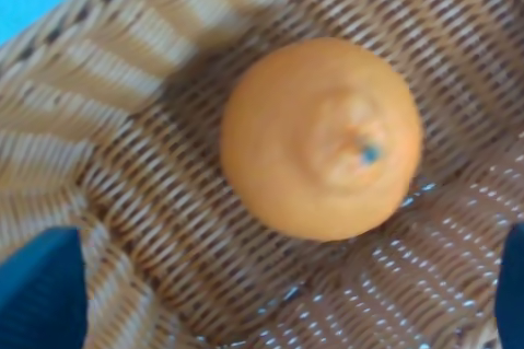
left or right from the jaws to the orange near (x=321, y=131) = Right.
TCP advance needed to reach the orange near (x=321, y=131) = 11.4 cm.
